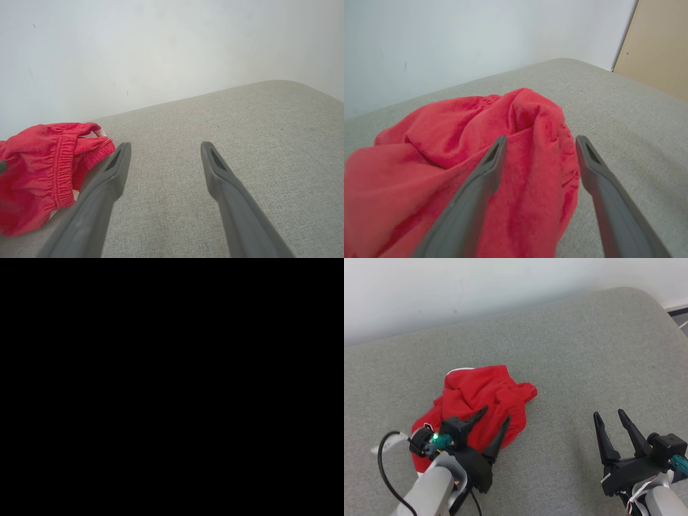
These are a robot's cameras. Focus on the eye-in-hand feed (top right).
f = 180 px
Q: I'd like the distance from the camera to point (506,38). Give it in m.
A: 0.534 meters
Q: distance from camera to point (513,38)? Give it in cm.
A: 54.6 centimeters
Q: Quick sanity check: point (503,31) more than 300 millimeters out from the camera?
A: yes
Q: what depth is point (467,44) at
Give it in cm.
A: 46.9 centimeters
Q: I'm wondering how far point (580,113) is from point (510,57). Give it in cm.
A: 39.3 centimeters
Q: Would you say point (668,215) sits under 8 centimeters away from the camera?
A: no
